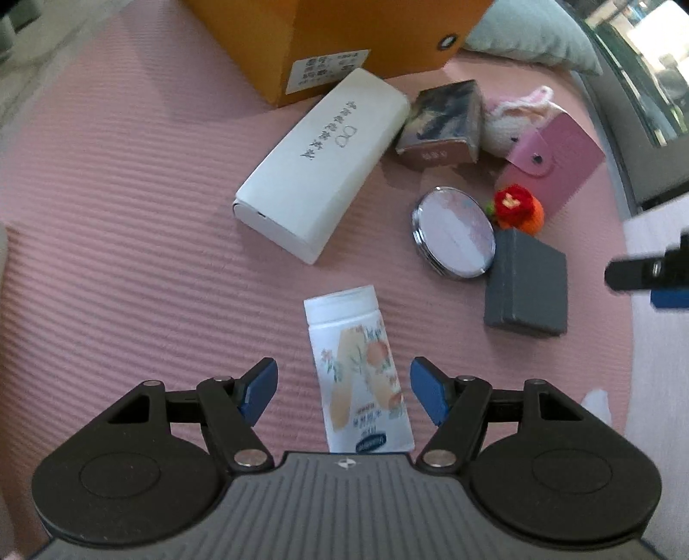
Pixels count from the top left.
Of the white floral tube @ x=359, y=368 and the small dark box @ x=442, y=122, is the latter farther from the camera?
Yes
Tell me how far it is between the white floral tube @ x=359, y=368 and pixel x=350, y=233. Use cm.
Roughly 8.7 cm
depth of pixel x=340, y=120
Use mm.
Roughly 191 mm
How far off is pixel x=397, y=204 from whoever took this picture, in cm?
Roughly 22.6 cm
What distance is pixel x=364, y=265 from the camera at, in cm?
Roughly 20.7 cm
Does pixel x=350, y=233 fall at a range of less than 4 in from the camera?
No
